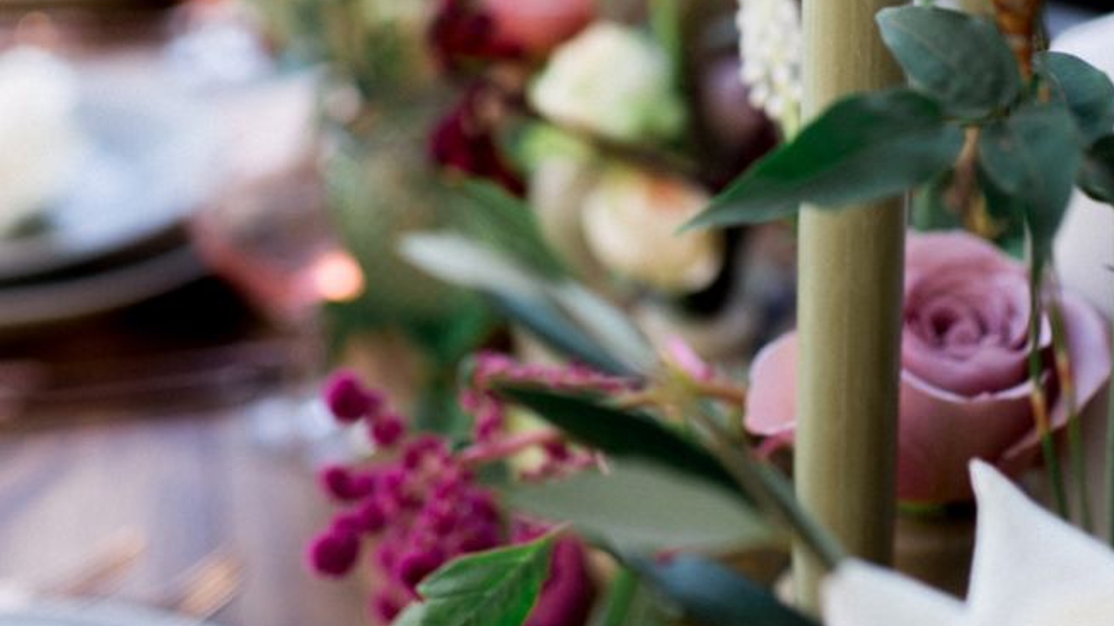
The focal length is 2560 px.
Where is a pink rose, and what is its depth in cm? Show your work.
Position in the image: (957, 367)
Endpoints: (746, 425), (1104, 326)
Apparent span = sqrt((1104 - 746)^2 + (425 - 326)^2) = 371 px
Actual span: about 8.0 cm
Depth = focal length * actual span / apparent span = 2560 * 8.0 / 371 = 55.2 cm
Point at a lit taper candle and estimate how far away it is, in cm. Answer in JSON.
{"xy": [829, 72], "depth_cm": 49.0}
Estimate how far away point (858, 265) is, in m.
0.501
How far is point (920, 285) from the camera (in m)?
0.562
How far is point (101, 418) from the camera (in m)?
1.089
